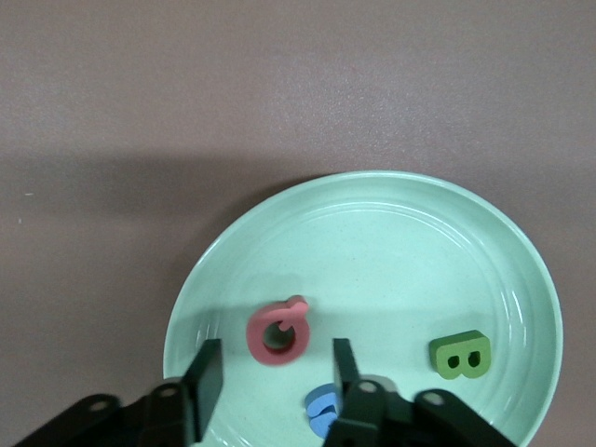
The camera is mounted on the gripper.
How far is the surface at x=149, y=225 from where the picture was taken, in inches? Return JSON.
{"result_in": 7.2}
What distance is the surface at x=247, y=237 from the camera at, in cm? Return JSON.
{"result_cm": 16.7}
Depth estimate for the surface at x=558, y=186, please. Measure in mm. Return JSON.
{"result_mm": 190}
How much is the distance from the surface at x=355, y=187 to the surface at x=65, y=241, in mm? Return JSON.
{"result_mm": 148}
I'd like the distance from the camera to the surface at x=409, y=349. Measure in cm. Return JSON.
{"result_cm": 19.9}
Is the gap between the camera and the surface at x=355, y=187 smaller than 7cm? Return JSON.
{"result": false}
